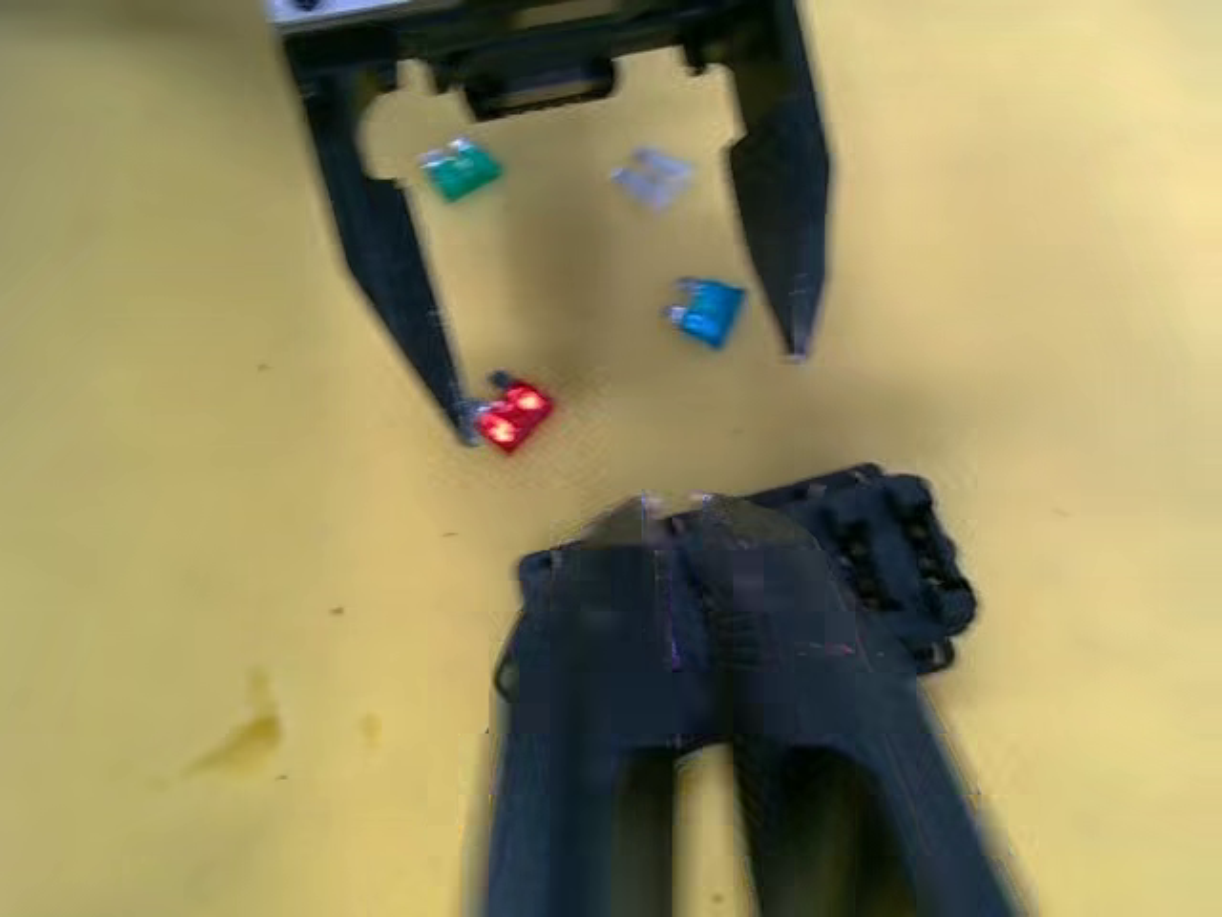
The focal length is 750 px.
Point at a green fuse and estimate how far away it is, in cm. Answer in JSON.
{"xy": [461, 172], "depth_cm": 21.3}
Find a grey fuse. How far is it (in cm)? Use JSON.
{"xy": [650, 176], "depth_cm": 22.2}
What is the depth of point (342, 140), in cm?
13.7
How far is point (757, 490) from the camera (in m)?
0.19
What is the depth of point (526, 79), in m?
0.16
